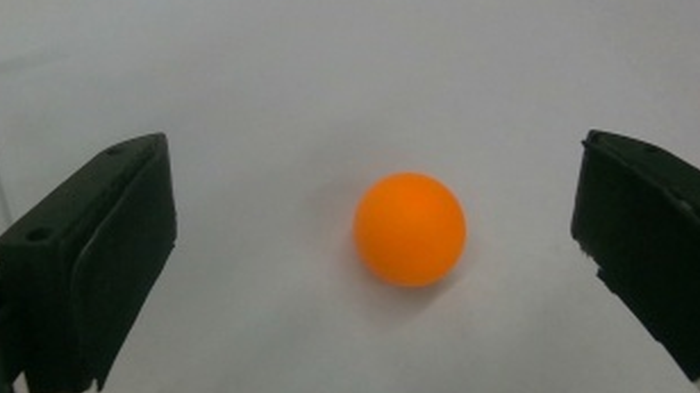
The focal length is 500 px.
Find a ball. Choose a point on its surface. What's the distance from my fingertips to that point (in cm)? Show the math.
Where the fingertips would meet: pixel (367, 160), depth ~ 11.4 cm
Ball: pixel (407, 228), depth ~ 16.5 cm
Forward = object depth - fingertip depth = 16.5 - 11.4 = 5.1 cm
Right of the fingertips ~ 1.8 cm
Down from the fingertips ~ 2.6 cm
Straight-line distance = sqrt(forward**2 + right**2 + down**2) = sqrt(5.1**2 + 1.8**2 + 2.6**2) = 6.0 cm
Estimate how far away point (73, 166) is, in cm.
19.6
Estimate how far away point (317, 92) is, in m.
0.233
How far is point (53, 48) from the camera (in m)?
0.225
